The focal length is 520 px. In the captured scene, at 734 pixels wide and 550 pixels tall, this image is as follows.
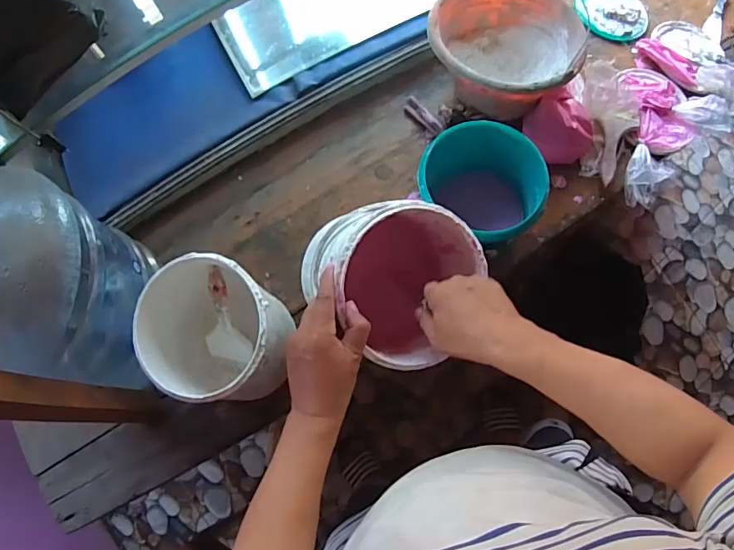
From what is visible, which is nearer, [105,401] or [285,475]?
[285,475]

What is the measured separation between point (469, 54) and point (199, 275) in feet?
1.829

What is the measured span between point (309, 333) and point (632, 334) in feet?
3.177

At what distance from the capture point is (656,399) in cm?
37.0

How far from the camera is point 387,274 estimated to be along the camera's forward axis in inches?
29.38

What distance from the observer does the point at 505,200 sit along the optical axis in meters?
0.747

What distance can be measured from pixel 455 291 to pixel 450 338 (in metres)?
0.046

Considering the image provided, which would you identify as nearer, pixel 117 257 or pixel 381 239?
pixel 117 257

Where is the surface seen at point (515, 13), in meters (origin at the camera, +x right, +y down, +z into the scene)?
(0.249, -0.443, 0.764)

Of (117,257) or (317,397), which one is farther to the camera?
(117,257)

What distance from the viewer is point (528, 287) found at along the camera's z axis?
128.2cm

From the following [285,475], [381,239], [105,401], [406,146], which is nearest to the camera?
[285,475]

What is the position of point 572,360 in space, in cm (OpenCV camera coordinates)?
(17.7, 7.6, 41.8)

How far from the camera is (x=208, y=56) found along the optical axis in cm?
86.9

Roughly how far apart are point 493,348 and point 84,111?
2.692 ft

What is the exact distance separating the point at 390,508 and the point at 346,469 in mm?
996

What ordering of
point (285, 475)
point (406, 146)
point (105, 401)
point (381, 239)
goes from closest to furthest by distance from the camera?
point (285, 475) < point (105, 401) < point (381, 239) < point (406, 146)

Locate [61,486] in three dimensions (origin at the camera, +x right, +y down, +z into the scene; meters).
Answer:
(-0.551, 0.385, 0.747)

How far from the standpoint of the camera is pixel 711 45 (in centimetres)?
81.0

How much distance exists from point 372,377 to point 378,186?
2.574ft

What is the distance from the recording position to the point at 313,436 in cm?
49.5

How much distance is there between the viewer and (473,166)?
704 mm

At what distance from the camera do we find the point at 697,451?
1.158ft
